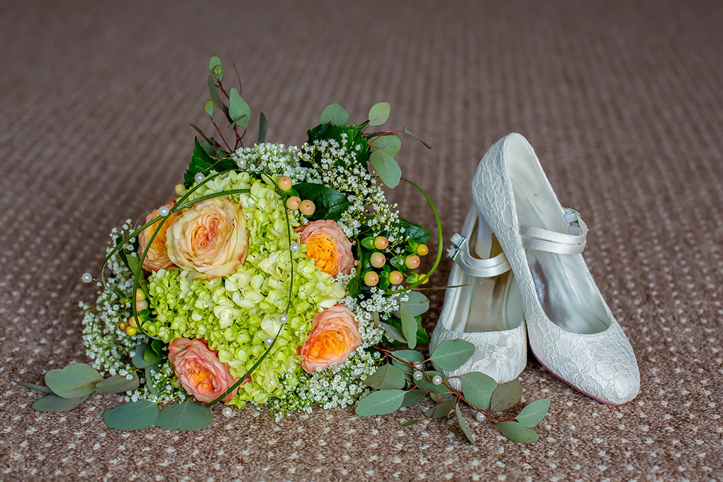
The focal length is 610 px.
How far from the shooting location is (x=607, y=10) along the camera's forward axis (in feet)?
7.06

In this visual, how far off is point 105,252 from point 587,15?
72.4 inches

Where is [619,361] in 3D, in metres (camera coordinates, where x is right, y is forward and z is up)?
(0.27, 0.64, -0.13)

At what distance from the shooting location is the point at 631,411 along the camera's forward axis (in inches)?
24.8

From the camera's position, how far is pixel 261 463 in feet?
1.83

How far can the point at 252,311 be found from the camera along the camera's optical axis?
57 centimetres

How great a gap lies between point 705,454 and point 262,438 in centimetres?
42

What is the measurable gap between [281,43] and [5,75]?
79 cm

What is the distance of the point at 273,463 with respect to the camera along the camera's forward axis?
559 millimetres

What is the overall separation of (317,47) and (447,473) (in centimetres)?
160

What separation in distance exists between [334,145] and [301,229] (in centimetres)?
10

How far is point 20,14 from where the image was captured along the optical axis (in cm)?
207

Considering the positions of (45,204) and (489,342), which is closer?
(489,342)

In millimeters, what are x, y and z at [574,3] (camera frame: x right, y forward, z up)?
(768, 2213, 857)

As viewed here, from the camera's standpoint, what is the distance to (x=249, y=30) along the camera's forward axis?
6.64 ft

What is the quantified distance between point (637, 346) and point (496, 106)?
941 millimetres

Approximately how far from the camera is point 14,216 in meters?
1.06

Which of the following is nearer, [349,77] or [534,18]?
[349,77]

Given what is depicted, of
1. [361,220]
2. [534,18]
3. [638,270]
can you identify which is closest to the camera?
[361,220]

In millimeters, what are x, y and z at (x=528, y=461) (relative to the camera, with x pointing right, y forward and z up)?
(153, 560, -202)

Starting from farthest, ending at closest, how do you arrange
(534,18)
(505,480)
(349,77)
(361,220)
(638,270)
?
(534,18)
(349,77)
(638,270)
(361,220)
(505,480)

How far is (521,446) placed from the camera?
0.58 meters

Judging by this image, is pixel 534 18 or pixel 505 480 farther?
pixel 534 18
